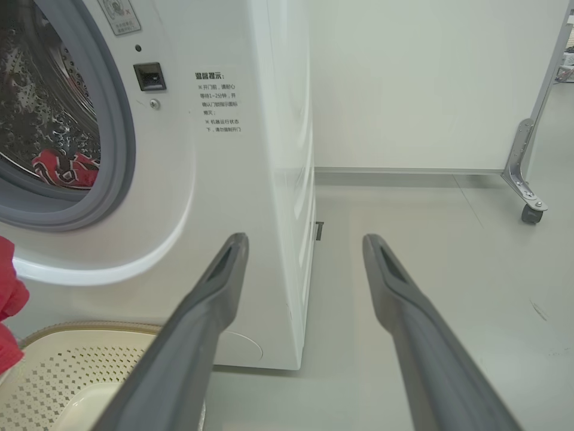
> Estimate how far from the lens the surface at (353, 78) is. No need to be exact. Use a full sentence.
The surface at (353, 78) lies at roughly 0.81 m from the camera.
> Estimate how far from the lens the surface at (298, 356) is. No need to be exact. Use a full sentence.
The surface at (298, 356) lies at roughly 0.44 m from the camera.
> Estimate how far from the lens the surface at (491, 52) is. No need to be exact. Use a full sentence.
The surface at (491, 52) lies at roughly 0.73 m from the camera.
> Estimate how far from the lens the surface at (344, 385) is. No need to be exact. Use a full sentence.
The surface at (344, 385) lies at roughly 0.45 m from the camera.
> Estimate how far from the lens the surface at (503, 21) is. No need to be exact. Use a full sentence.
The surface at (503, 21) lies at roughly 0.69 m from the camera.
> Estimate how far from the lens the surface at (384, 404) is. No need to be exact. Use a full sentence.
The surface at (384, 404) lies at roughly 0.42 m from the camera.
